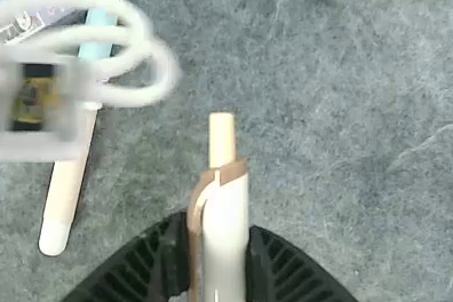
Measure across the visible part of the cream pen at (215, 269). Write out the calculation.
Actual span ≈ 1.3 cm
Endpoints: (190, 270), (244, 269)
Span in pixels = sqrt((244 - 190)^2 + (270 - 269)^2) = 54 px
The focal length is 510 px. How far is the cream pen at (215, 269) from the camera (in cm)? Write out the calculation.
Depth = focal length * actual span / span in pixels = 510 * 1.3 / 54 = 12.3 cm
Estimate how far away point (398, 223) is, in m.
0.232
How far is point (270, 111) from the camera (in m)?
0.227
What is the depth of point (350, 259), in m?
0.231
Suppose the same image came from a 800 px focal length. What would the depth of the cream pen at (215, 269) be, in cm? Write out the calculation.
Depth = focal length * actual span / span in pixels = 800 * 1.3 / 54 = 19.3 cm
